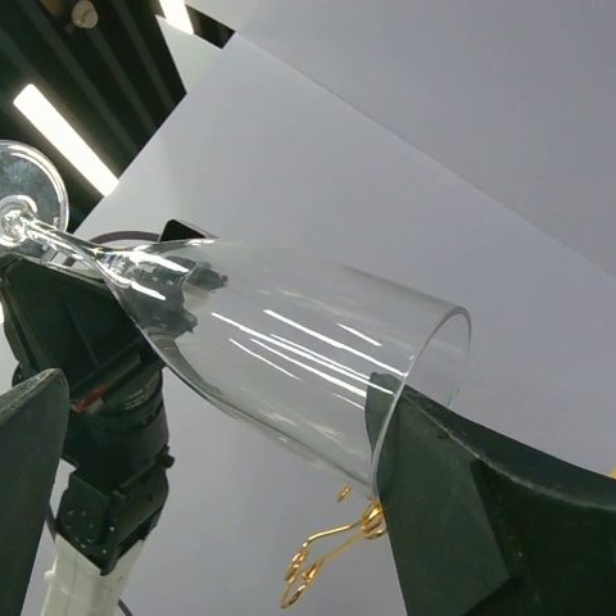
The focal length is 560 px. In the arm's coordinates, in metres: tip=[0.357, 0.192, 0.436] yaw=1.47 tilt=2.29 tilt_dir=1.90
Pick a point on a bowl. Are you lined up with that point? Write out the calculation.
Bowl: at (279, 339)
Spot straight below the gripper: (240, 398)
Offset right in the picture ≈ 0.018 m
Offset up in the picture ≈ -0.007 m, after correcting for the viewing angle (in raw pixels, the point is above the landing spot)
Picture right, in the arm's axes = (cos(yaw), sin(yaw)) = (cos(1.47), sin(1.47)) = (0.101, 0.995)
Picture up, in the arm's axes = (-sin(yaw), cos(yaw)) = (-0.995, 0.101)
Move = offset right × picture right + offset up × picture up = 0.018 × (0.101, 0.995) + (-0.007) × (-0.995, 0.101) = (0.009, 0.017) m
Goal = tip + move = (0.357, 0.192) + (0.009, 0.017) = (0.366, 0.209) m
Distance to move = √(0.009² + 0.017²) = 0.019 m
Lined up (within 0.02 m)? 0.019 < 0.02, so yes
